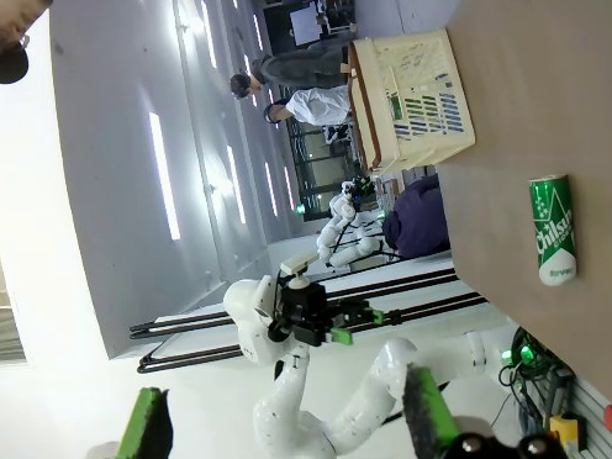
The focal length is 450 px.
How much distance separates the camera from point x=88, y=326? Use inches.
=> ~91.5 in
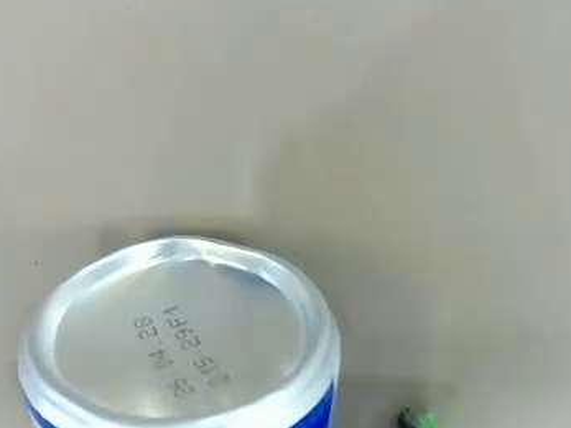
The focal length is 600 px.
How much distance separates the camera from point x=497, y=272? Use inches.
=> ~5.1 in
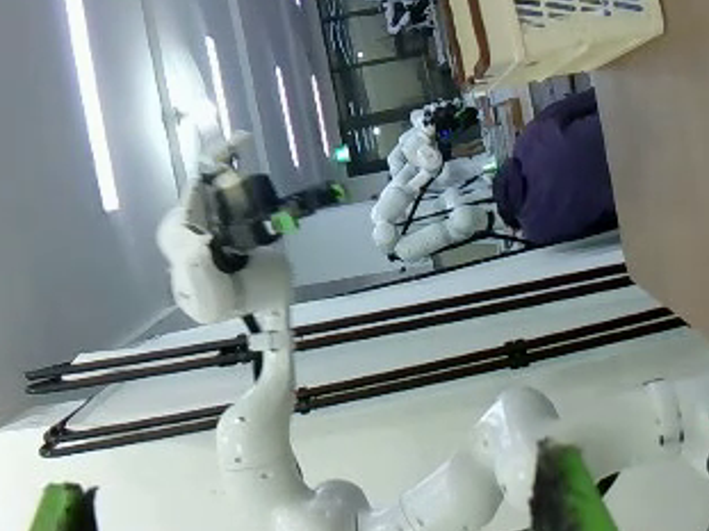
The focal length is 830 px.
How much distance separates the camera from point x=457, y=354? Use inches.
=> ~71.1 in
